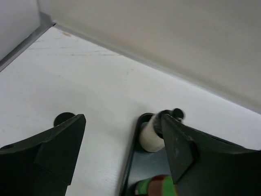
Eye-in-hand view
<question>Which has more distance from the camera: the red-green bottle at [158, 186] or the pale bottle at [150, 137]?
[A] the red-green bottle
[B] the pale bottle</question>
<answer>B</answer>
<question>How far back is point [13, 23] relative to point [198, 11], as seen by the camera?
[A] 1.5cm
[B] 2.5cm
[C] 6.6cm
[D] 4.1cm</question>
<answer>C</answer>
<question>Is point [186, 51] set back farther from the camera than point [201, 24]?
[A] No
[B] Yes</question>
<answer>B</answer>
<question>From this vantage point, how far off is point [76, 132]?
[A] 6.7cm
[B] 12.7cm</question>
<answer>B</answer>
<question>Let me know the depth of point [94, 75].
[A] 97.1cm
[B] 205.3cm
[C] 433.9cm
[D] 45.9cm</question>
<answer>D</answer>
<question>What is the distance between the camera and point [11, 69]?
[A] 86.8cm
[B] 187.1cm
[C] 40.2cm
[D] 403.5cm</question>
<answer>C</answer>
